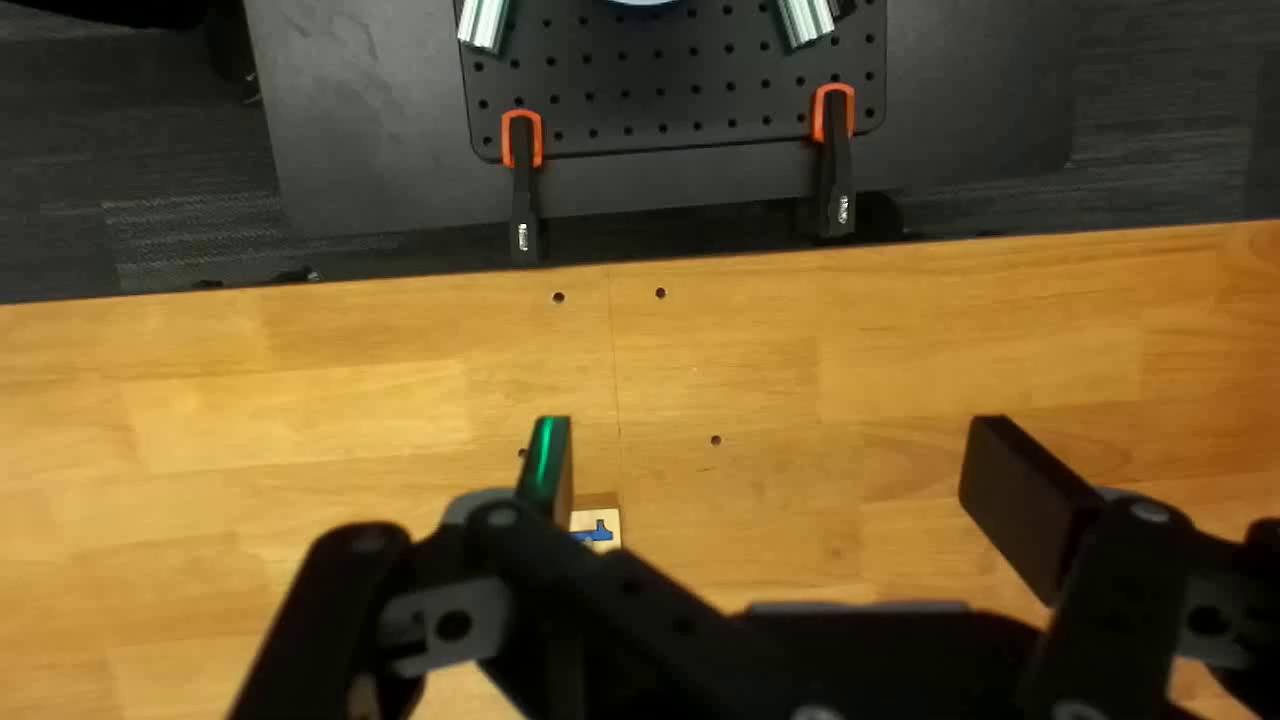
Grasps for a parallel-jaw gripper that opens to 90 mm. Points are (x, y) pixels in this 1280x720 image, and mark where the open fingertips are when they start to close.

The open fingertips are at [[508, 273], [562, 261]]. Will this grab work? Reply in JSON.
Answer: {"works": false, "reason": "slips"}

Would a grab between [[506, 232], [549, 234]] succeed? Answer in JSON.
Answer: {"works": true}

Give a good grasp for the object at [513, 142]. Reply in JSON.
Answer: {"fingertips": [[503, 189], [550, 191]]}

